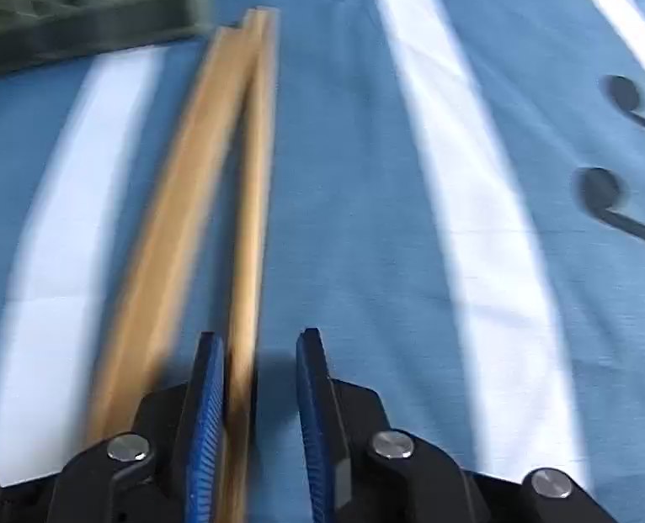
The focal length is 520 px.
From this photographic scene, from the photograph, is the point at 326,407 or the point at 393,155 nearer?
the point at 326,407

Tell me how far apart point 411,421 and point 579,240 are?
82 millimetres

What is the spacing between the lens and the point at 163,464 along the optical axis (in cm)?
7.4

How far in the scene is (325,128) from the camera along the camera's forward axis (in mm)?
180

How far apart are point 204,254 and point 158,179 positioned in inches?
1.41

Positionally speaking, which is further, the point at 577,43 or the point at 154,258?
the point at 577,43

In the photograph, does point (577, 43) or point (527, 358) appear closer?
point (527, 358)

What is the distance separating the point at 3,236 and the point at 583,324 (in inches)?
7.41

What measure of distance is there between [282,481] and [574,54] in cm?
21.8

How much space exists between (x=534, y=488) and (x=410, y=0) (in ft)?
0.753

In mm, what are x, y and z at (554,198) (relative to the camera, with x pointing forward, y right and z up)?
(164, 79, 20)

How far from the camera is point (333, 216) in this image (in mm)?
160

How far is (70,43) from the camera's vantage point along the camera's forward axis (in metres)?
0.201

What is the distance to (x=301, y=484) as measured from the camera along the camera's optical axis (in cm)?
11.7

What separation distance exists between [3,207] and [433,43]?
0.617 feet

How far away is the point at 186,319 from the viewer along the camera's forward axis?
14.0 centimetres

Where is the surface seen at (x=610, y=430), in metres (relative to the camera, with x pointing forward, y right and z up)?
(0.122, 0.080, -0.047)

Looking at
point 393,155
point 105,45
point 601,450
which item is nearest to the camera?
point 601,450

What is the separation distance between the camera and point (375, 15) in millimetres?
222

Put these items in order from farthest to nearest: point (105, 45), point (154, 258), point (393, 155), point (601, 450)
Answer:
point (105, 45)
point (393, 155)
point (154, 258)
point (601, 450)

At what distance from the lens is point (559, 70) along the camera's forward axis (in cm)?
20.4

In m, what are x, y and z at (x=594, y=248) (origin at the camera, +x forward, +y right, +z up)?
(0.153, 0.089, 0.003)

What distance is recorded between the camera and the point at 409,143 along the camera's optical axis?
177mm
